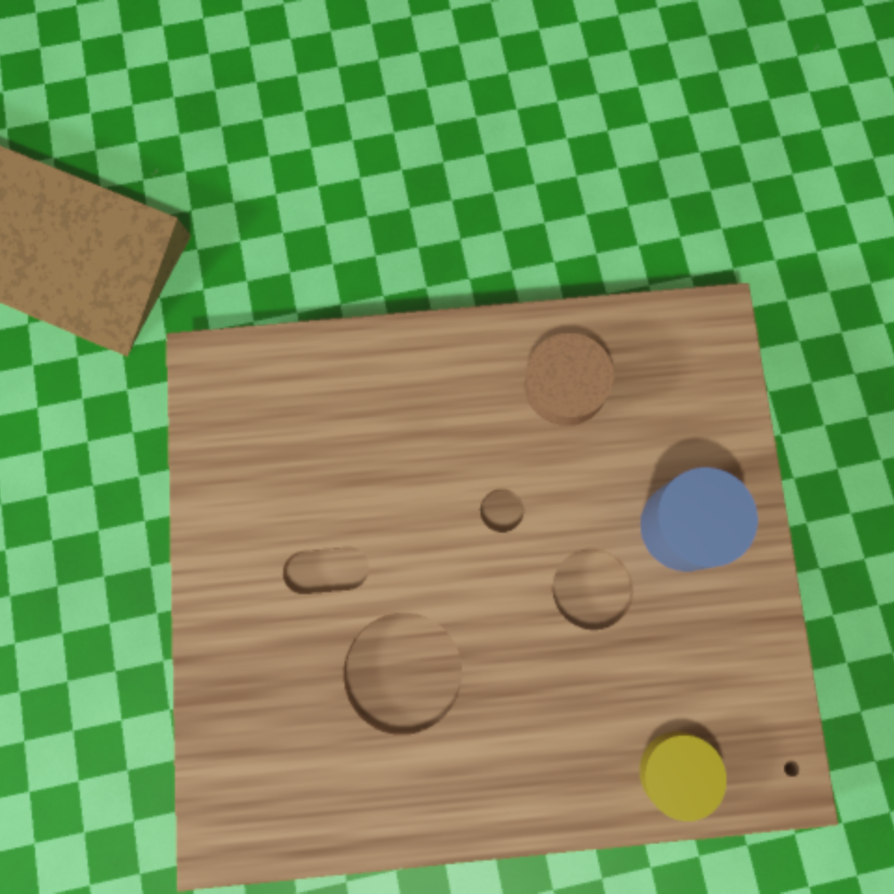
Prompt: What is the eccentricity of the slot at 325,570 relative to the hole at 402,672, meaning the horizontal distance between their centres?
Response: 3.9 cm

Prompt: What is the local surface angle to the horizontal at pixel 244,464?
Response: 0°

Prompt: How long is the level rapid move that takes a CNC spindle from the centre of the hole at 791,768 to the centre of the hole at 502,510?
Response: 11.3 cm

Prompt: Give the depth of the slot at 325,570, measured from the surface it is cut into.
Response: 0.5 cm

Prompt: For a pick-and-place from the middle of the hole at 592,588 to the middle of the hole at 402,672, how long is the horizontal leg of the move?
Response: 6.2 cm

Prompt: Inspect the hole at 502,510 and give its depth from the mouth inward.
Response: 0.7 cm

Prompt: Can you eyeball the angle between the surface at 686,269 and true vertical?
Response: 90°

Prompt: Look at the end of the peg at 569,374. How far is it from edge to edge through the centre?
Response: 2.7 cm

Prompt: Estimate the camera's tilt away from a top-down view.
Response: 12°

